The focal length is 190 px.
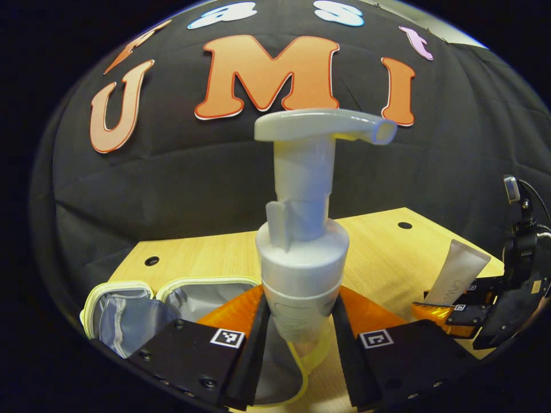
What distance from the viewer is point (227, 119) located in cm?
44.0

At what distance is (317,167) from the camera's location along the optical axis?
6.9 cm

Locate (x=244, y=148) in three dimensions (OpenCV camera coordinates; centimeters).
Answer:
(-9.2, -18.4, 49.5)

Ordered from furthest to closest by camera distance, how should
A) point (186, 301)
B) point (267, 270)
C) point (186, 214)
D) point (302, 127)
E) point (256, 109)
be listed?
1. point (186, 214)
2. point (256, 109)
3. point (186, 301)
4. point (267, 270)
5. point (302, 127)

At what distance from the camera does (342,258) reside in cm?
8.0

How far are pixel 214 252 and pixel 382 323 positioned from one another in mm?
555

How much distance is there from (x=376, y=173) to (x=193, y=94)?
0.667 metres

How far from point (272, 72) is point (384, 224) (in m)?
0.690

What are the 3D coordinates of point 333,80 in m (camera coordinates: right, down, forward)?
(0.152, -0.429, 0.405)

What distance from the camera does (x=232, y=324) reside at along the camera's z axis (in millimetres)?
83

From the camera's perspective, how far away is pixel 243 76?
0.372 metres

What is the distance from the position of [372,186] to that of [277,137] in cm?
65.1

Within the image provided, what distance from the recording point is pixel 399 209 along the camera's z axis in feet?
2.269

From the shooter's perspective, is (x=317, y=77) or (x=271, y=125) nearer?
(x=271, y=125)

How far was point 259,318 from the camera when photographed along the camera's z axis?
0.092 metres

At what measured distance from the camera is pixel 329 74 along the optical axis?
391 millimetres

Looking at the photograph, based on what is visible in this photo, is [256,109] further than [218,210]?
No

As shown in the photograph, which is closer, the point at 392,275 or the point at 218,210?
the point at 392,275

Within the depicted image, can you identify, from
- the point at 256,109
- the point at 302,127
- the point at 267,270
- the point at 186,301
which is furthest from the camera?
the point at 256,109

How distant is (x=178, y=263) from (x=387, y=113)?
2.918 ft

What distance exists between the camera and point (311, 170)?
0.069m

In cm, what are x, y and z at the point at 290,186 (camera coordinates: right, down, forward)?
(0.6, -1.0, 7.5)

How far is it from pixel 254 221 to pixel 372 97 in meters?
0.627
